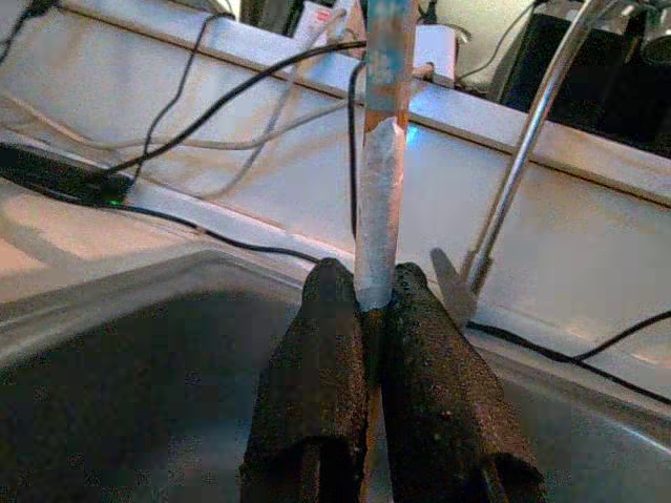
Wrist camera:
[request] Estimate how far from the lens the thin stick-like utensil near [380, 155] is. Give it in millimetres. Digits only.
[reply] 81
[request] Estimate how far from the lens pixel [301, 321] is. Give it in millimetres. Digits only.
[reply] 74
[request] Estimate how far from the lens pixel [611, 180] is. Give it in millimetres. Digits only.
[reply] 413
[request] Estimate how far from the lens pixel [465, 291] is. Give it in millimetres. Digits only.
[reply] 382
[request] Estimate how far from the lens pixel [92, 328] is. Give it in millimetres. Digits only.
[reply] 236
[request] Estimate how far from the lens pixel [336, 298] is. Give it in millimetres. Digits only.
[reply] 79
